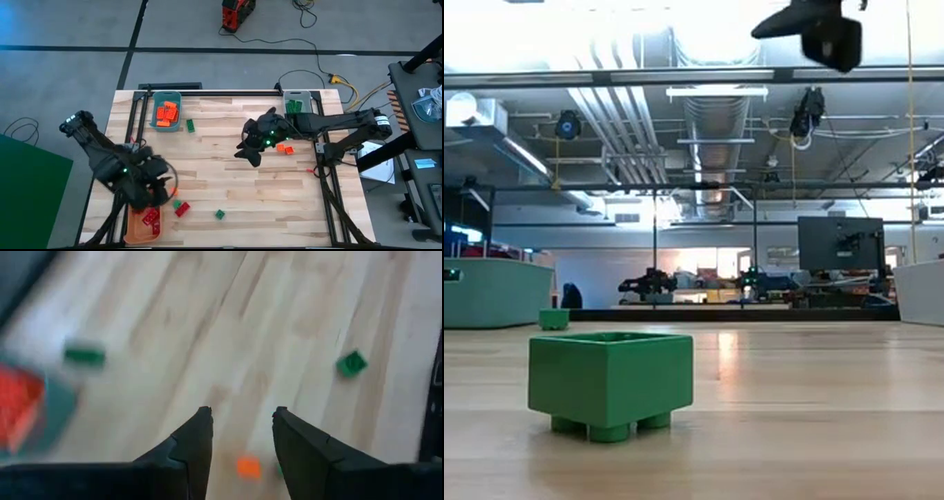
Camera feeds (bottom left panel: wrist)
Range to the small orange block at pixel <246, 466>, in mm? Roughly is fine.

320

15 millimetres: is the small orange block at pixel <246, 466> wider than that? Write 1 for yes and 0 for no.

1

